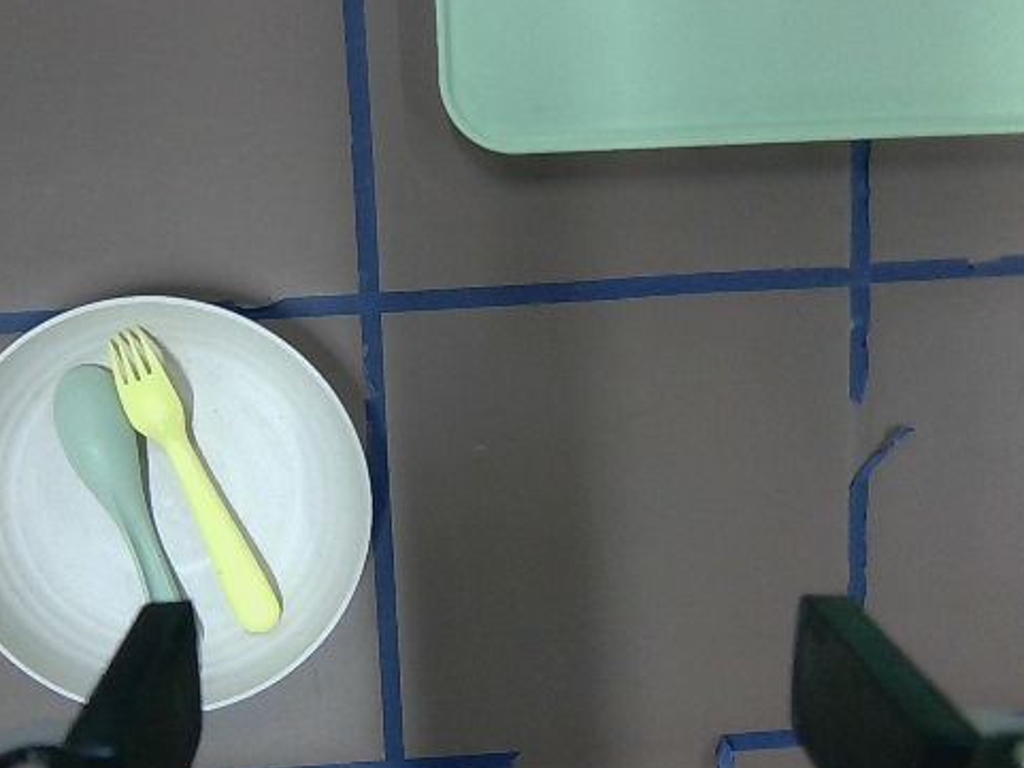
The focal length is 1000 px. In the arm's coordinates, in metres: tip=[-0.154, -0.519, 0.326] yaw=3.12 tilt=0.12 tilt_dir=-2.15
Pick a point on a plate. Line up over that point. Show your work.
Plate: at (296, 494)
Spot straight below the gripper: (417, 396)
Error right in the image ≈ -0.059 m
Error up in the image ≈ -0.046 m
Image right, in the arm's axes = (cos(yaw), sin(yaw)) = (cos(3.12), sin(3.12)) = (-1.000, 0.022)
Image up, in the arm's axes = (-sin(yaw), cos(yaw)) = (-0.022, -1.000)
Move = error right × image right + error up × image up = -0.059 × (-1.000, 0.022) + (-0.046) × (-0.022, -1.000) = (0.060, 0.045) m
Goal = tip + move = (-0.154, -0.519) + (0.060, 0.045) = (-0.094, -0.474) m
Length of the move = √(0.060² + 0.045²) = 0.075 m
Lined up before the move (within 0.02 m)? 0.075 ≥ 0.02, so no
